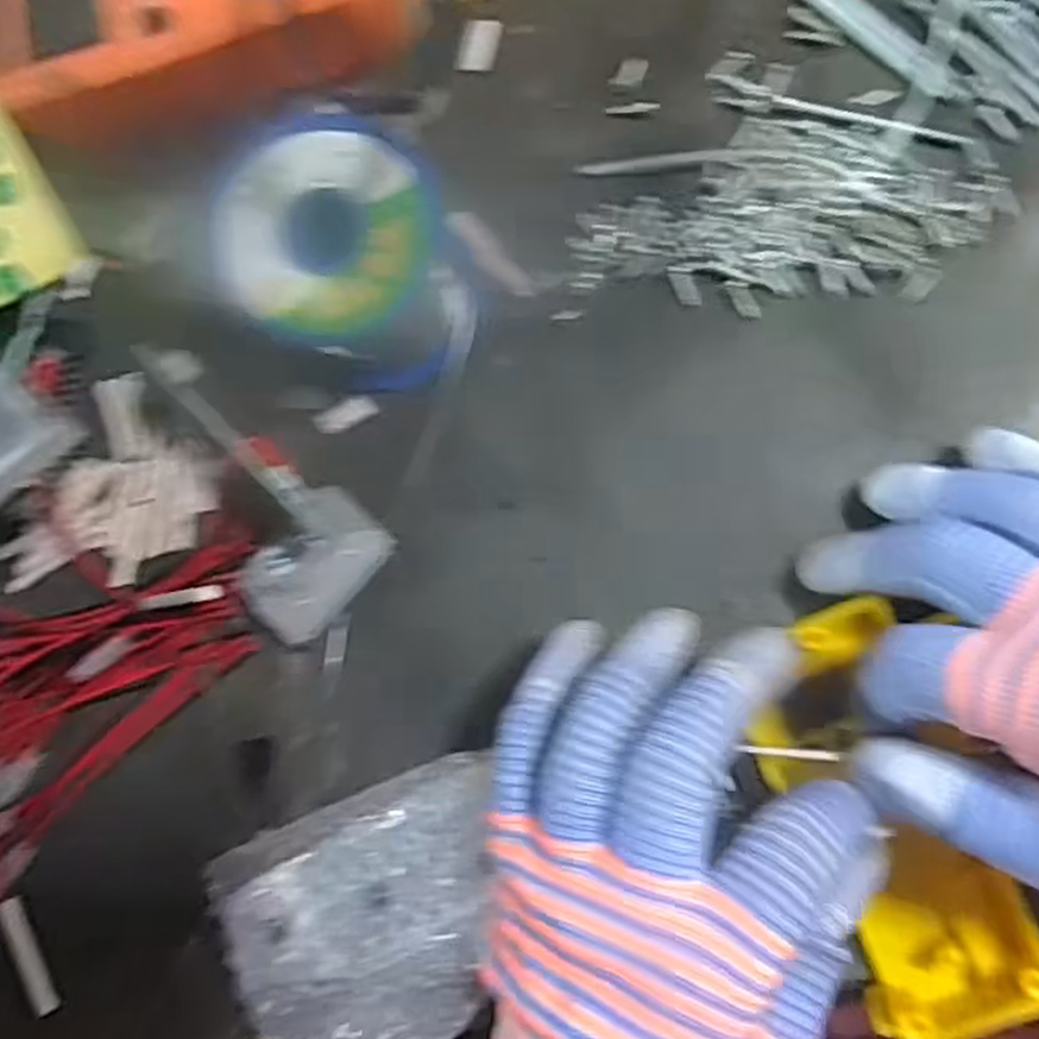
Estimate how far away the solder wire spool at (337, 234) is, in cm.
28.6
